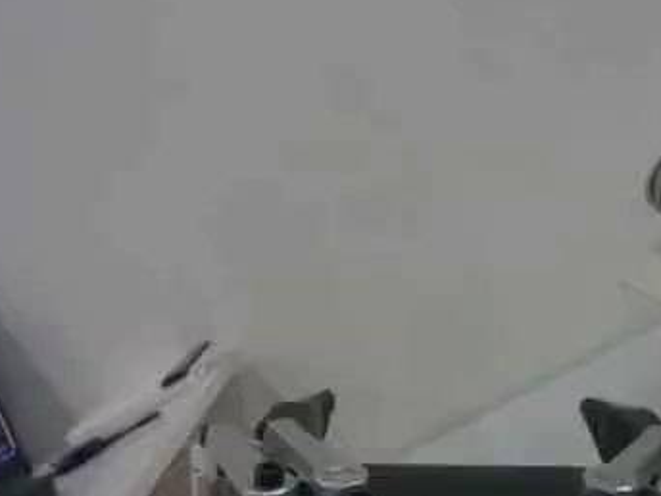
Depth estimate for point (127, 343), please.
A. 42.8 centimeters
B. 78.0 centimeters
Answer: B
What's the depth to point (189, 337)?
A. 42.8 centimeters
B. 23.9 centimeters
C. 76.7 centimeters
D. 137.3 centimeters
Answer: C
How far from the camera would you say point (429, 325) is?
A. 40.9 centimeters
B. 71.5 centimeters
Answer: B
